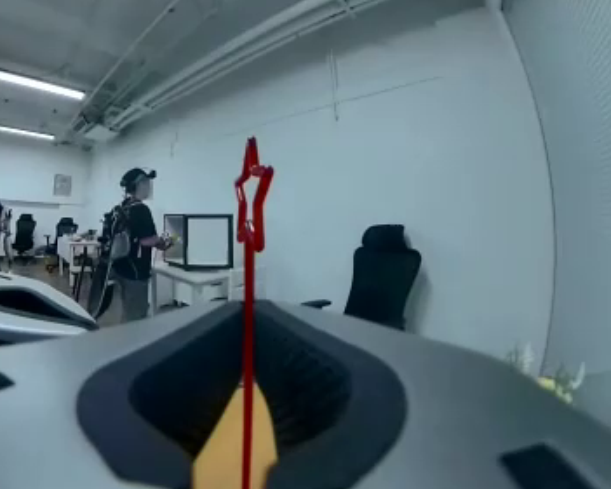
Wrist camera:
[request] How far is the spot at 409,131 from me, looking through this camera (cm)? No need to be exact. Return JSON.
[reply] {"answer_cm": 182}
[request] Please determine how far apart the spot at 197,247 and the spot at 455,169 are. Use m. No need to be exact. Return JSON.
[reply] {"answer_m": 2.02}
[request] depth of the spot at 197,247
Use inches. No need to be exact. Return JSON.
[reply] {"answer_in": 82}
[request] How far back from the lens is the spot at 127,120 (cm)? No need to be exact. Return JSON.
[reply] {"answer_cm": 320}
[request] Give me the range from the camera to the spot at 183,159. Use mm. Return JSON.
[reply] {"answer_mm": 3131}
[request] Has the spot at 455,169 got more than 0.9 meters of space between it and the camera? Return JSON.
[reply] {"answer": true}
